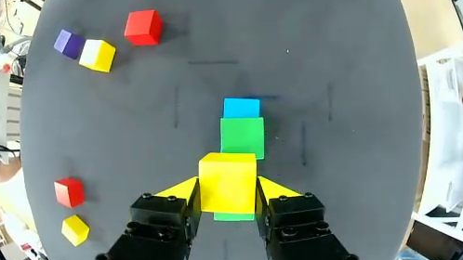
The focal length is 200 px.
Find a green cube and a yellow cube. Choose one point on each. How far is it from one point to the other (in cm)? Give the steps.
Green cube: at (242, 134), depth ≈ 13.5 cm
Yellow cube: at (97, 55), depth ≈ 16.9 cm
Gap across the image ≈ 17.1 cm
Depth gap = 16.9 - 13.5 = 3.4 cm
Straight-line distance = sqrt(gap across the image^2 + depth gap^2) = sqrt(17.1^2 + 3.4^2) = 17.4 cm
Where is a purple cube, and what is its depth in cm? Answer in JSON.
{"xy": [71, 45], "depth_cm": 17.8}
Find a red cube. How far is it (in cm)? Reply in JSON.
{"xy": [145, 24], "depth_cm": 17.2}
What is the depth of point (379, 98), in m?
0.196
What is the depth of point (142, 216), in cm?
6.7
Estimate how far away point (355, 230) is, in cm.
18.4
